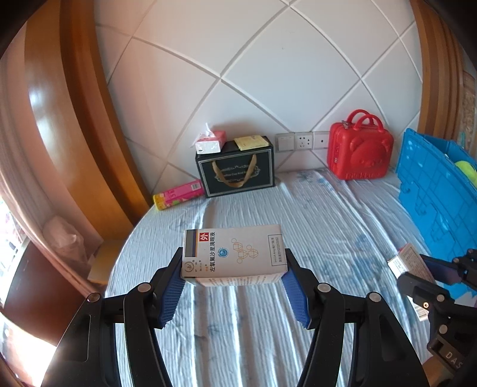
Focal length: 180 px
Input: What is the true length of the white medicine box, not its size in pixels in centimetres?
Output: approximately 5.8cm
Input: Distance between the striped tablecloth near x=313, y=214 and the white medicine box near x=233, y=253 please
[centimetres]
Output: approximately 54.4cm
Input: Estimate the distance between the camera and the striped tablecloth. [centimetres]
Output: approximately 57.8cm
